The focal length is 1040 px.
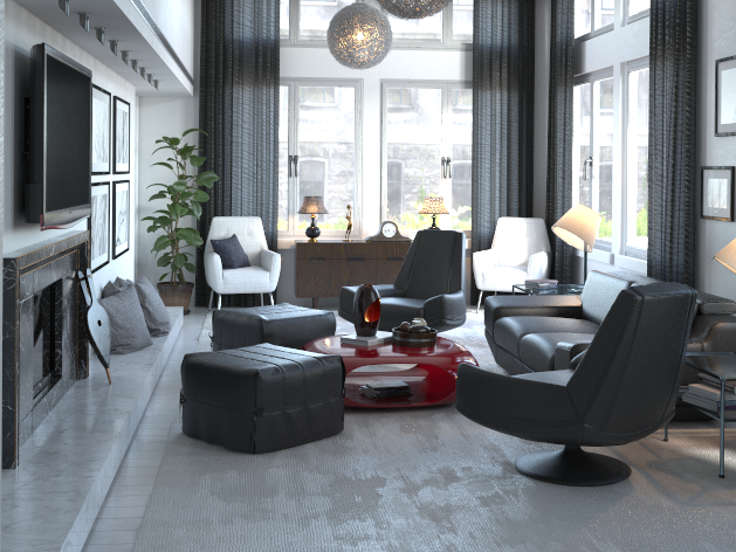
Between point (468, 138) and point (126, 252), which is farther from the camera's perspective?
point (468, 138)

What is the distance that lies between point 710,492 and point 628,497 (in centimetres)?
34

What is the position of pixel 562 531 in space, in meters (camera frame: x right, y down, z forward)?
(0.67, 0.88, 3.67)

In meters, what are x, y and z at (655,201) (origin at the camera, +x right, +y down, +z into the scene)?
(1.92, -0.50, 6.89)

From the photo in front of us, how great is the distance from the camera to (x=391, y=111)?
9.49 m

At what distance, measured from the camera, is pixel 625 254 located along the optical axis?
7960 millimetres

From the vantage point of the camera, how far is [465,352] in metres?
5.59

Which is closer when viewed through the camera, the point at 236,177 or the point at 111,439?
the point at 111,439

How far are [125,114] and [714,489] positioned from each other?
488 cm

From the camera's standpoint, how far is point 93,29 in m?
4.76

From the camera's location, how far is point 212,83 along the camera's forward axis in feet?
29.9

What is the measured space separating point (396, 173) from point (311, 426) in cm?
506

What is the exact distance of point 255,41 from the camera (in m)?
9.15

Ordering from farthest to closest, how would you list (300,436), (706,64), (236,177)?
(236,177)
(706,64)
(300,436)

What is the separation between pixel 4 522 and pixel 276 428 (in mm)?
1536

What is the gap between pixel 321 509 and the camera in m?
3.89

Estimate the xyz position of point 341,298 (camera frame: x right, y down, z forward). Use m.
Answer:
(-0.18, 0.15, 7.07)

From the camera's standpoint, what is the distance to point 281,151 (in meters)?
9.42

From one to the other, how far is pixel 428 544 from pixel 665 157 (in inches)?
161

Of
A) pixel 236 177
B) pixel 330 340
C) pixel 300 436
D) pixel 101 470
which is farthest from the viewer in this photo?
pixel 236 177

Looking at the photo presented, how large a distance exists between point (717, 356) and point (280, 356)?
201cm

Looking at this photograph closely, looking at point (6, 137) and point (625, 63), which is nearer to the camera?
point (6, 137)

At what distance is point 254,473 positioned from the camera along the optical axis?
170 inches
